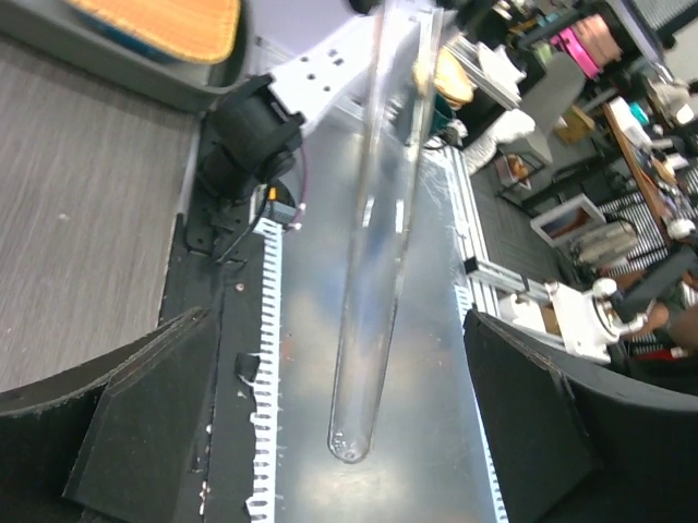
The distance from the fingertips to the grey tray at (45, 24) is 0.447 m.
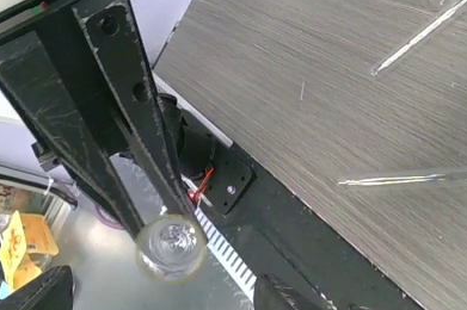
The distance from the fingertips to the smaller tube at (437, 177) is 0.375 m.
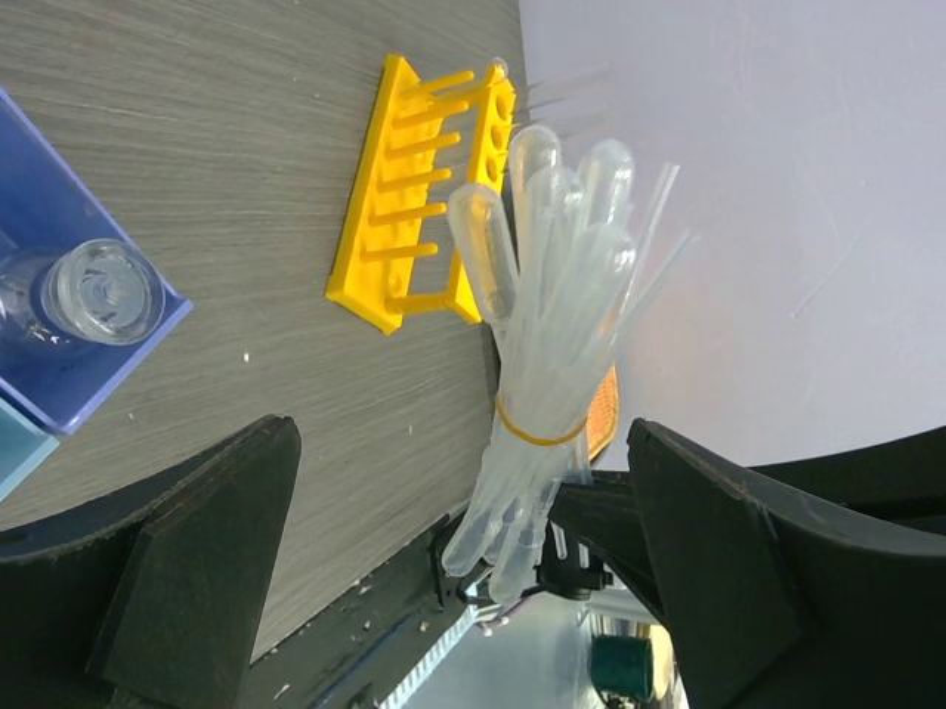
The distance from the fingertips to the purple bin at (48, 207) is 0.204 m.
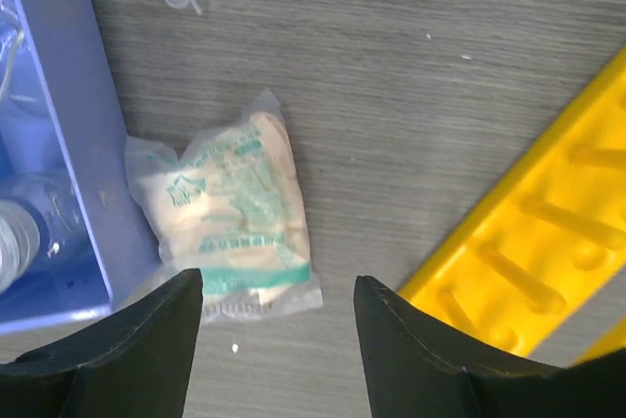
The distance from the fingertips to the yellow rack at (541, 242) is 0.152 m.
